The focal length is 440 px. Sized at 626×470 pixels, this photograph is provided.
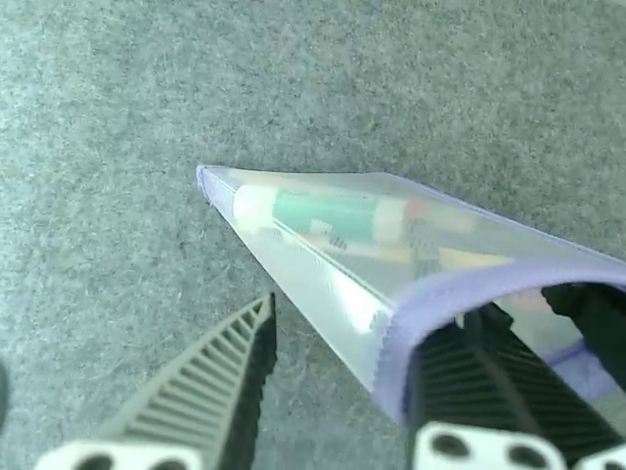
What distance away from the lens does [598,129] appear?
386 mm

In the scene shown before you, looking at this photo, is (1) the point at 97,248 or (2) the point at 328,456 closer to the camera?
(1) the point at 97,248

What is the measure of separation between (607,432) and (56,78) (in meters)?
0.313

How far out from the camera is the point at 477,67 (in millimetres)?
356

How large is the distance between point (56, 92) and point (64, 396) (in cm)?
18.1

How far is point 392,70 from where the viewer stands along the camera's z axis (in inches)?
13.18

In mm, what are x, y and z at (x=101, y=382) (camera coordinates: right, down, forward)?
(-125, 87, 265)

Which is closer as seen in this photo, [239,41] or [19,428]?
[19,428]

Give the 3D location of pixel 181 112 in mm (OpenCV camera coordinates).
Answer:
(-85, -81, 289)

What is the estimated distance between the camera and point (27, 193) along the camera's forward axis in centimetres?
26.2

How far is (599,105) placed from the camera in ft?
1.274

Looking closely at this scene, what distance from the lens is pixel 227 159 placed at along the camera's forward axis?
0.969 feet

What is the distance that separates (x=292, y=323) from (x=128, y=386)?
10.8cm

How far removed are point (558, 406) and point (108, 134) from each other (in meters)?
0.275

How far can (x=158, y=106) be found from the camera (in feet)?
0.938

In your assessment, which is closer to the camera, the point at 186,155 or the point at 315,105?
the point at 186,155

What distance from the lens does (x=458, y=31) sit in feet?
1.161

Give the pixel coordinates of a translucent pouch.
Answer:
[333,255]
